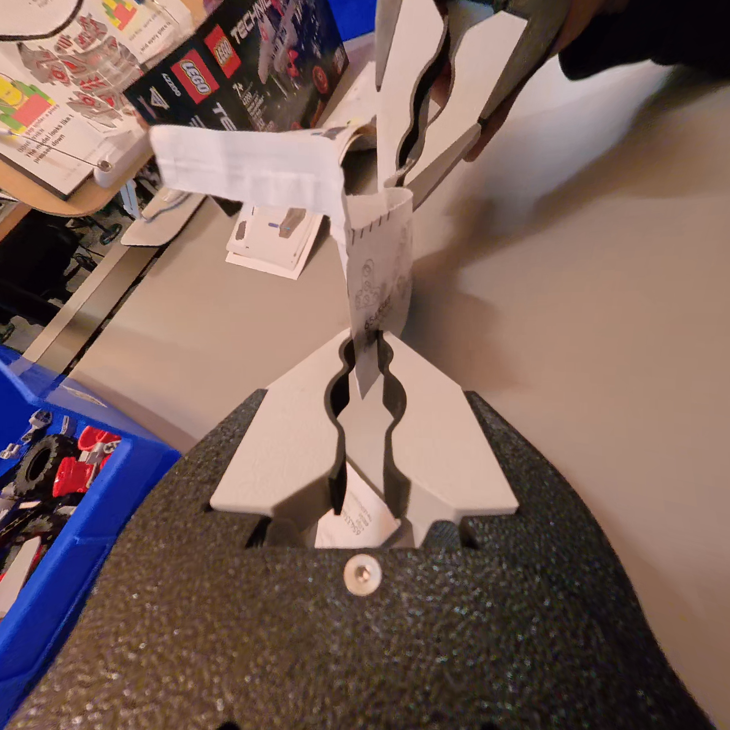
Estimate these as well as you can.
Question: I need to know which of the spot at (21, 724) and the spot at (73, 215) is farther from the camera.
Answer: the spot at (73, 215)

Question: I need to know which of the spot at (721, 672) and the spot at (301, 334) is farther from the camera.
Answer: the spot at (301, 334)

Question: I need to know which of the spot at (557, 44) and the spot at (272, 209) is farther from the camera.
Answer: the spot at (272, 209)

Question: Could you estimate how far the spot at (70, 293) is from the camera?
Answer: 66.5 inches

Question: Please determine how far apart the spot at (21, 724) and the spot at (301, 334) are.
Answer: 8.9 inches

